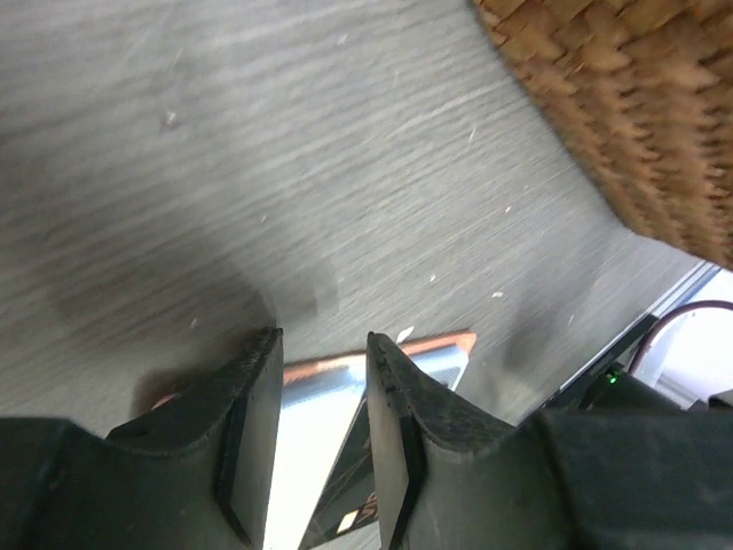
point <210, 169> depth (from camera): 10.8 cm
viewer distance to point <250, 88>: 10.5 cm
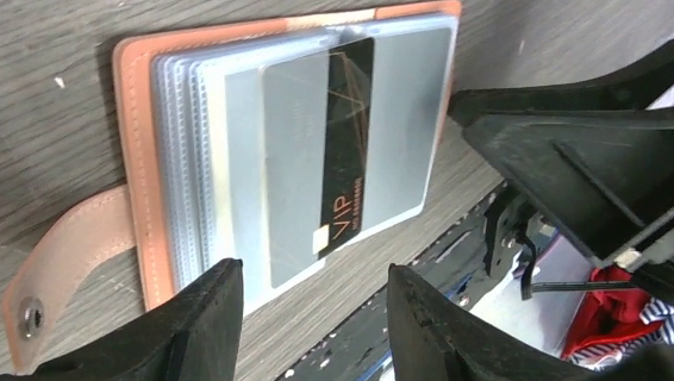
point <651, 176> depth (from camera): 20.9 cm
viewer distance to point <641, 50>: 47.4 cm
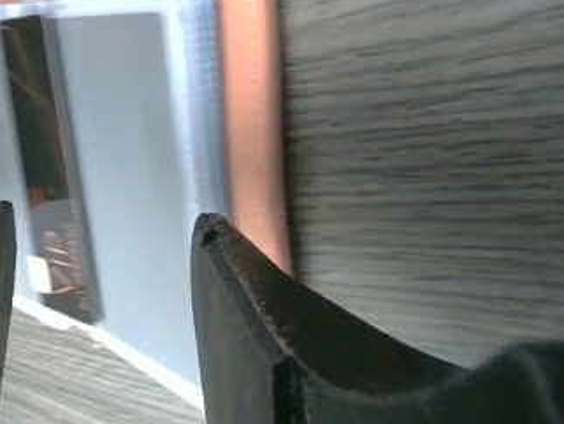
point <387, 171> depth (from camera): 13.9 cm
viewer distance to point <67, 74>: 18.2 cm
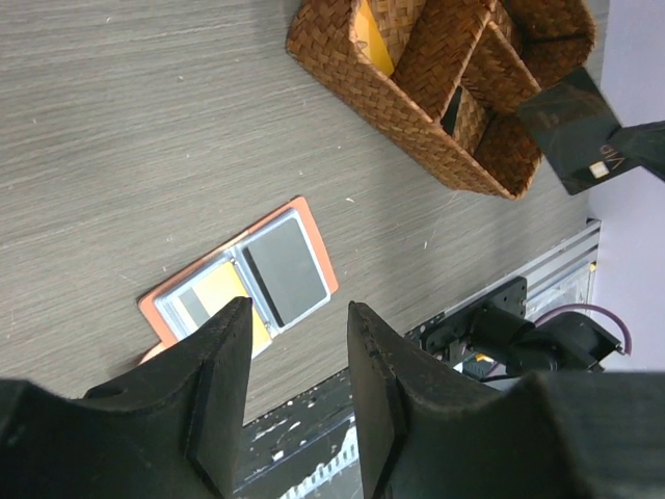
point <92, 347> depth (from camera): 31.1 cm
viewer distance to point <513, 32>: 49.6 cm
